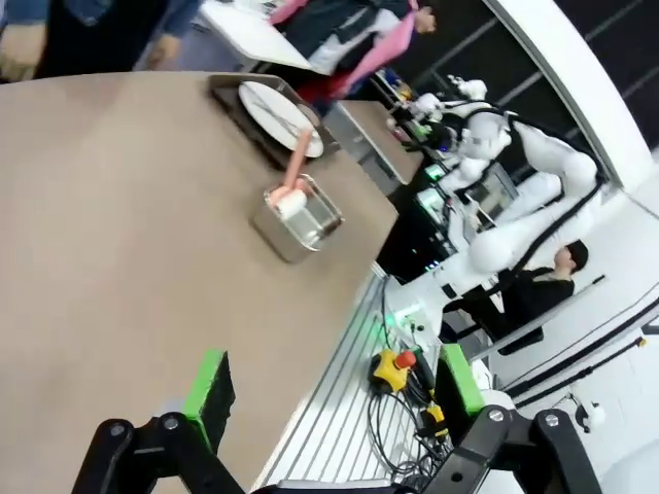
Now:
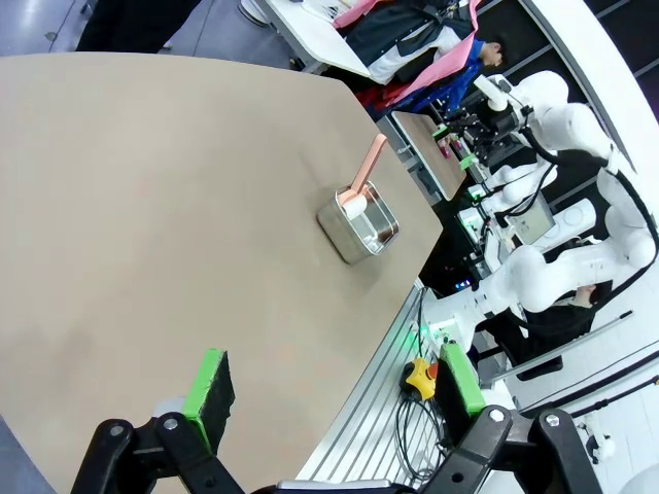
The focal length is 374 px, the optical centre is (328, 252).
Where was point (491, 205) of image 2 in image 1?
[449, 184]
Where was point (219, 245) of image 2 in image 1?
[145, 262]
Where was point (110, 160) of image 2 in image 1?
[28, 190]
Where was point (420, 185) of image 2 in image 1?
[374, 172]
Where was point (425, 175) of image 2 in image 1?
[382, 161]
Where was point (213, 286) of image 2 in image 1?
[140, 305]
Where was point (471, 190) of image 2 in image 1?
[428, 171]
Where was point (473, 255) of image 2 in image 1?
[439, 235]
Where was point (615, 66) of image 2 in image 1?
[564, 32]
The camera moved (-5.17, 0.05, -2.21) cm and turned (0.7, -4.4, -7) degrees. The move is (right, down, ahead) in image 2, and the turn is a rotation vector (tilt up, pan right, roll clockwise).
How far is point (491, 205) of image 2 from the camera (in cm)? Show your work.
In image 1: (449, 184)
Lens distortion: too large to triangulate
Depth by eye ≈ 199.9 cm
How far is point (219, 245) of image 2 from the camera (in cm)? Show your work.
In image 1: (145, 262)
Lens distortion: too large to triangulate
Depth by eye ≈ 43.6 cm
